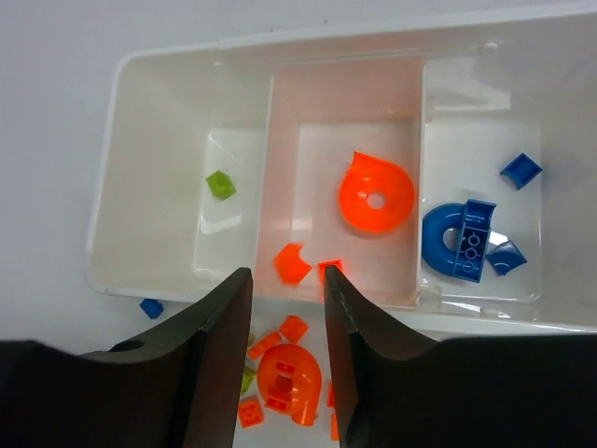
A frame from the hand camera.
State the lateral offset of the lime green brick at column 222, row 189 with respect to the gripper tips. Tell me briefly.
Roughly 2.0 inches to the left.

Is the blue lego at column 520, row 170 left or right of the gripper, and by how much? Tell me briefly.
Roughly 5.7 inches to the right.

Quick sanity check: is the small orange brick at column 293, row 329 closer than 3 inches to the end effector tips? (Y/N)
N.

Looking down the gripper's axis, how far ahead of the tips is the lime green brick at column 222, row 189? Tell me briefly.
About 4.6 inches.

How far ahead along the tool axis is the blue lego at column 520, row 170 from the TCP? Tell me briefly.
Roughly 3.6 inches ahead of the tips.

